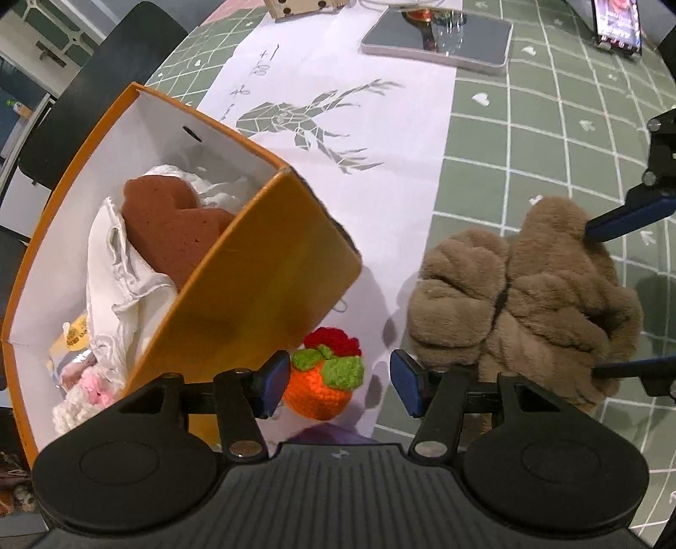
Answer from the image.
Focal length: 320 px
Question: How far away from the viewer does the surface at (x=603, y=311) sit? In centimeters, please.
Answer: 11.1cm

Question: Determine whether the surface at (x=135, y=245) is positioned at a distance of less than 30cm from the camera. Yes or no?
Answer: yes

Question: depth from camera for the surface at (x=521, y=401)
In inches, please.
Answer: 3.1in

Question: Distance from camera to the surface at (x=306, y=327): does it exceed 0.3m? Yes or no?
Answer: no

